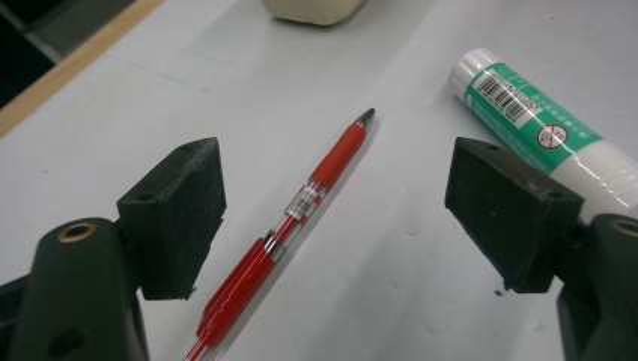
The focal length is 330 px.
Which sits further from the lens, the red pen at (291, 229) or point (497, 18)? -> Point (497, 18), it's more distant.
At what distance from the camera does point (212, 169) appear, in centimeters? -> Looks like 9.7 cm.
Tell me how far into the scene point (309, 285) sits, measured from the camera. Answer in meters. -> Depth: 0.146 m.
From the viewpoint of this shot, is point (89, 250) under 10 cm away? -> Yes
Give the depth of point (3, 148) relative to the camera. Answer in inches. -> Maybe 10.4 in.
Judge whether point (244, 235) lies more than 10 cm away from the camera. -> Yes
